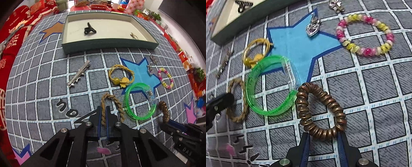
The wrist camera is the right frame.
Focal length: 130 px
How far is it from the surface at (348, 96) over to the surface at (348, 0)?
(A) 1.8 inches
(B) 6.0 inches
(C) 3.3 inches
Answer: (B) 6.0 inches
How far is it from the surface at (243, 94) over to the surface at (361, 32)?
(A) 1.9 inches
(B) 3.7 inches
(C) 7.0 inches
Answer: (C) 7.0 inches
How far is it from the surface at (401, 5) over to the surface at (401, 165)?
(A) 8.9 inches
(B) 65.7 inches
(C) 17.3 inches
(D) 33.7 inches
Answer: (A) 8.9 inches
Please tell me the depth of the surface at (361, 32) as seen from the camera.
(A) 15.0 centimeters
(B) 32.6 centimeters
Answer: (A) 15.0 centimeters
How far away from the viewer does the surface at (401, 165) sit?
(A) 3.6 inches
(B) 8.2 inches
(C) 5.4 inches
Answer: (A) 3.6 inches
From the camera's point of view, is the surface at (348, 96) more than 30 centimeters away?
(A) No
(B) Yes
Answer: (A) No
